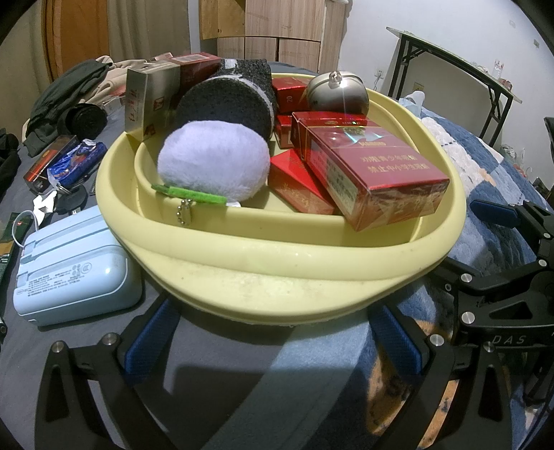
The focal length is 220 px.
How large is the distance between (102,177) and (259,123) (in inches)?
3.90

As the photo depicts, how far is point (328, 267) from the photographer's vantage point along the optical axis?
7.2cm

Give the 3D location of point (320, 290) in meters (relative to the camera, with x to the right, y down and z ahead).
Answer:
(0.015, 0.021, 0.070)

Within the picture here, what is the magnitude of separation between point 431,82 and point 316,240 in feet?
6.935

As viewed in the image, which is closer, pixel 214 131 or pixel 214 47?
pixel 214 131

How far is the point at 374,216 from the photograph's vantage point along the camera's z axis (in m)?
0.084

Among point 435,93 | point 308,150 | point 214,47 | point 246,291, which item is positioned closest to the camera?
point 246,291

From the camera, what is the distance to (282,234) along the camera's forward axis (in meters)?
0.098

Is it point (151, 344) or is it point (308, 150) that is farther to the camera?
point (308, 150)

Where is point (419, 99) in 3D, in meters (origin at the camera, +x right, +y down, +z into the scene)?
(0.240, -0.211, 0.270)

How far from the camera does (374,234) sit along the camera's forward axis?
0.331ft

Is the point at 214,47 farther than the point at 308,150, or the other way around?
the point at 214,47

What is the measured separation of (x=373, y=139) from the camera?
0.104m

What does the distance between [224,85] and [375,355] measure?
16.3 centimetres

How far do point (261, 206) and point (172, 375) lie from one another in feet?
0.364

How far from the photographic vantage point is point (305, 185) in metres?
0.118

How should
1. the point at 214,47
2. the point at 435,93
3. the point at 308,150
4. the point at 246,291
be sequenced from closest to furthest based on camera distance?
the point at 246,291 → the point at 308,150 → the point at 435,93 → the point at 214,47

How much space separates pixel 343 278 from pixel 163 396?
0.327 feet

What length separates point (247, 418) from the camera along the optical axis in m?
0.070

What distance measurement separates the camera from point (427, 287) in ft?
0.362

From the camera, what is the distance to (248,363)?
8.8 cm

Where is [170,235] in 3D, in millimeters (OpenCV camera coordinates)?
(-40, 4, 77)

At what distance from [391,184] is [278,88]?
0.439 ft
